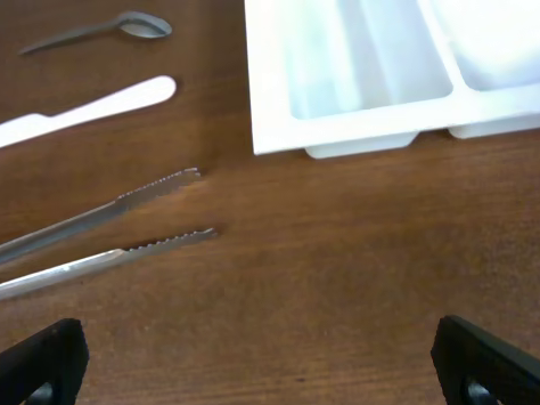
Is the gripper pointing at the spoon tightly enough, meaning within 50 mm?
no

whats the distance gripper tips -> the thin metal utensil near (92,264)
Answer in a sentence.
The straight-line distance between the gripper tips and the thin metal utensil near (92,264) is 142 mm.

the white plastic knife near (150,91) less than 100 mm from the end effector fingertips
no

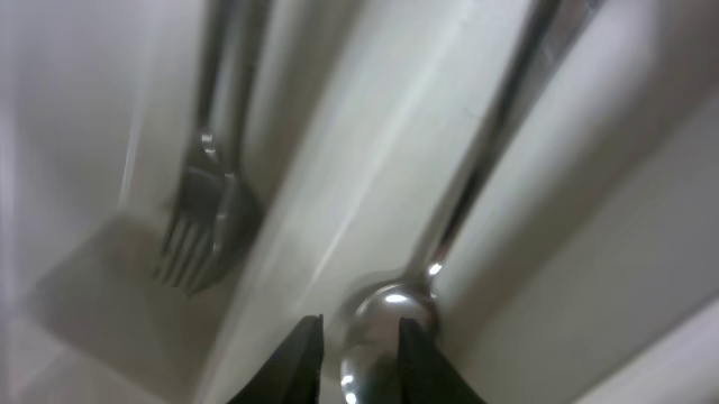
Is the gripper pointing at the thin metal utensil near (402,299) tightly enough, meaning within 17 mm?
no

